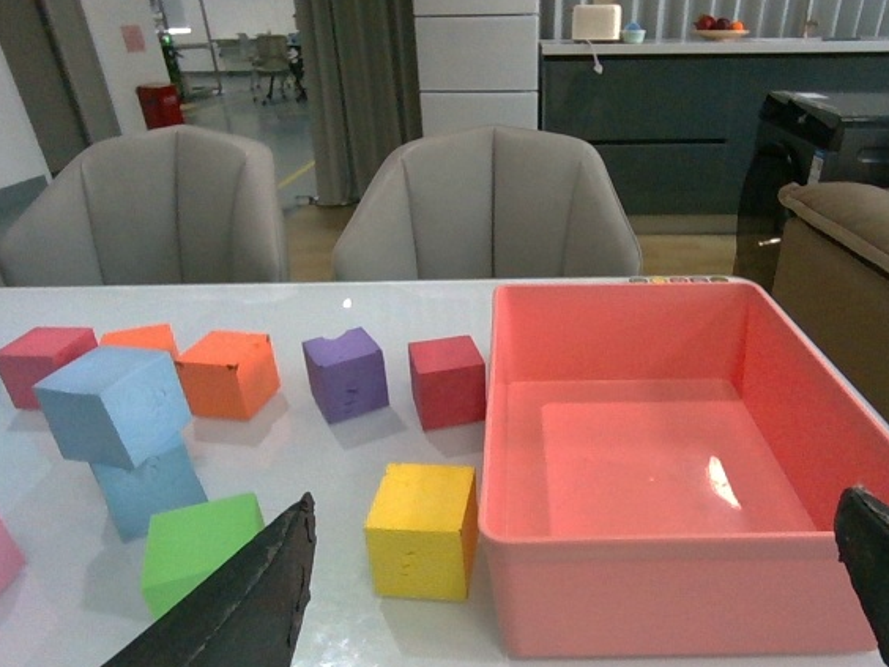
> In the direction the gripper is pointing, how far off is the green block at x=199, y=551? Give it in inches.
7.1
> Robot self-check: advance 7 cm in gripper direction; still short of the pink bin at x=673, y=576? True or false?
true
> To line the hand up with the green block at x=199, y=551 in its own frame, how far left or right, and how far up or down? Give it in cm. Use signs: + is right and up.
[-18.1, -20.0]
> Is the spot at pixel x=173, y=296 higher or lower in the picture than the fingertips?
higher
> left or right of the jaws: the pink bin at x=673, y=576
right
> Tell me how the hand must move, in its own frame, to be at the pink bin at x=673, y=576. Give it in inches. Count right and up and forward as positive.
[3.2, -7.2, 5.9]
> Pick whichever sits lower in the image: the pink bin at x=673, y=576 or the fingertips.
the pink bin at x=673, y=576
